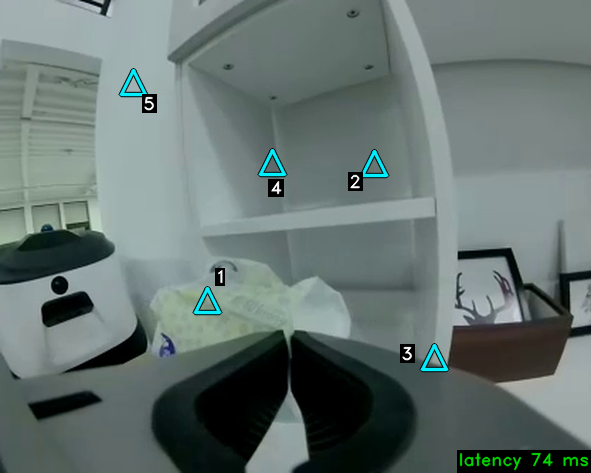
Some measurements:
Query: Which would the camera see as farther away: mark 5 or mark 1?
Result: mark 5
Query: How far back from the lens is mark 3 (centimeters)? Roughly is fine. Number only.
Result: 16
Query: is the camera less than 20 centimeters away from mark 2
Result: No.
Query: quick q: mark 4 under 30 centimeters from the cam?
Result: No.
